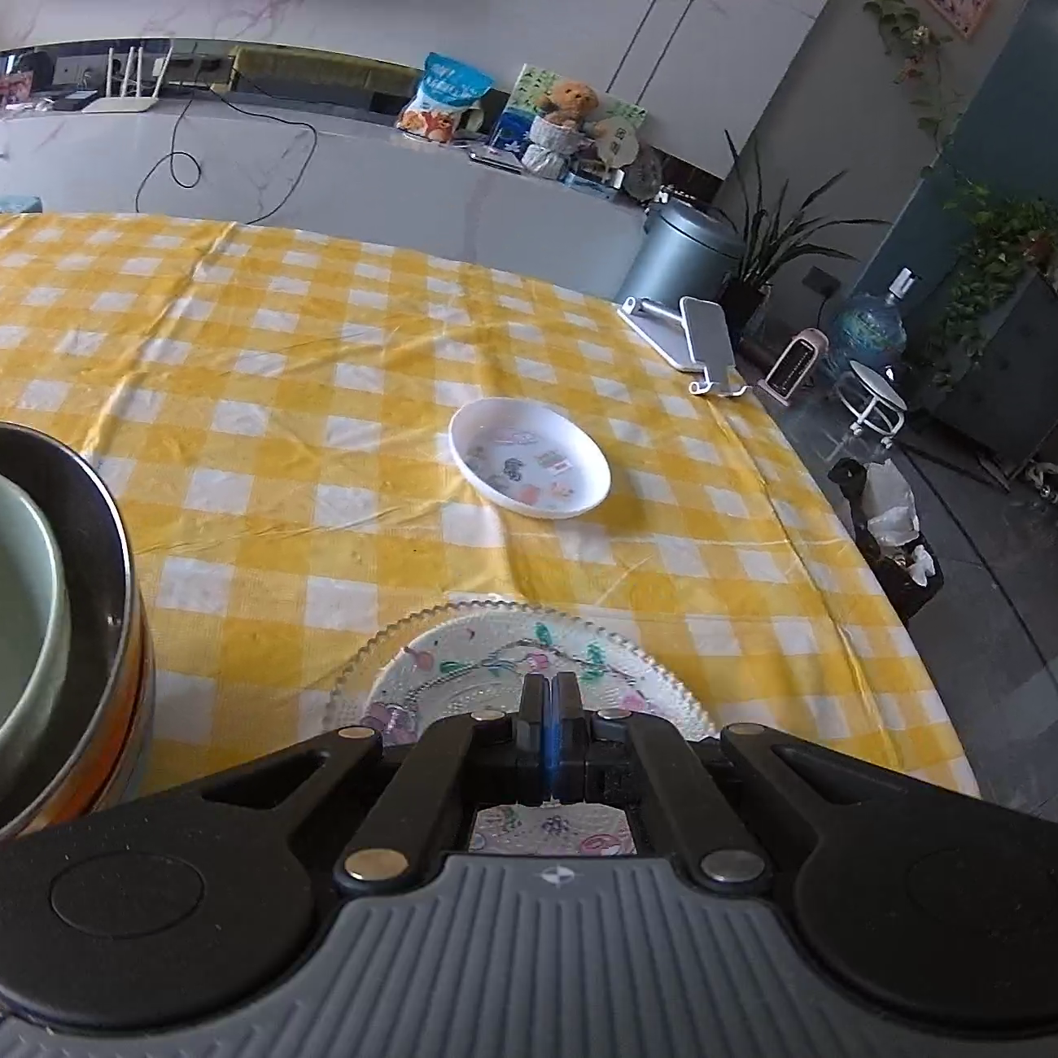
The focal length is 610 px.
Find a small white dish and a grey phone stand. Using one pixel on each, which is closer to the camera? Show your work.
Small white dish: at (530, 456), depth ≈ 34.6 cm
Grey phone stand: at (705, 343), depth ≈ 51.2 cm
Comparison: 34.6 < 51.2
Answer: small white dish
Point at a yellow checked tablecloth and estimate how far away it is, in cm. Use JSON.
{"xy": [269, 367], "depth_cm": 31.7}
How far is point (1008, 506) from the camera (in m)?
2.33
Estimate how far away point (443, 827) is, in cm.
7.1
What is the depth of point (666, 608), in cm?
31.0
